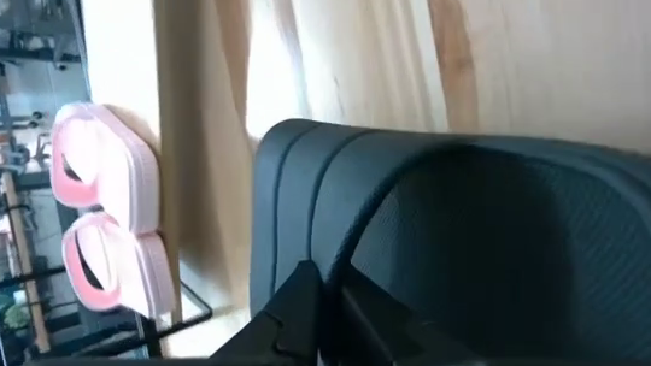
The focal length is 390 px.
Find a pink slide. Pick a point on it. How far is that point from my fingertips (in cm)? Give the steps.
Where the fingertips would meet: pixel (331, 282), depth ≈ 11.0 cm
Pink slide: pixel (106, 154), depth ≈ 38.7 cm
Ahead = object depth - fingertip depth = 38.7 - 11.0 = 27.7 cm
Right of the fingertips ≈ -19.8 cm
Down from the fingertips ≈ -7.8 cm
Straight-line distance = √(ahead² + right² + down²) = √(27.7² + (-19.8)² + (-7.8)²) = 34.9 cm
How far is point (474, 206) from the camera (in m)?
0.110
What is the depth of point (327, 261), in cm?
9.7
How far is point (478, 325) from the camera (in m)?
0.111
